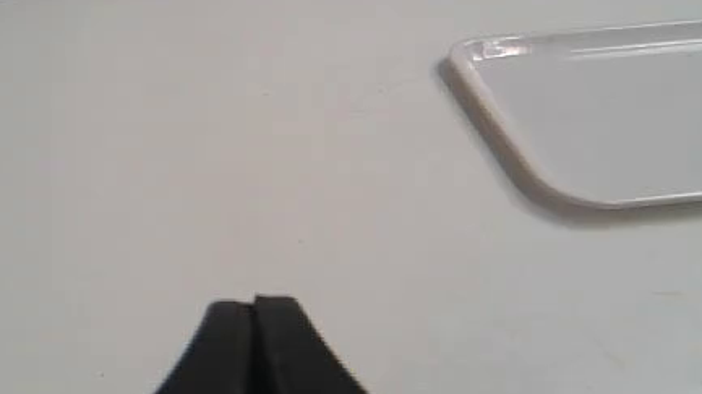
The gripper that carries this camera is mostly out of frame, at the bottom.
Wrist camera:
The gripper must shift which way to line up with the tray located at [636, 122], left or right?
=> right
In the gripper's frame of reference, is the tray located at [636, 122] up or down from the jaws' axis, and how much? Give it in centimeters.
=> 5.5 down
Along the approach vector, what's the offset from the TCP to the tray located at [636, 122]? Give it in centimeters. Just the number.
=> 32.1
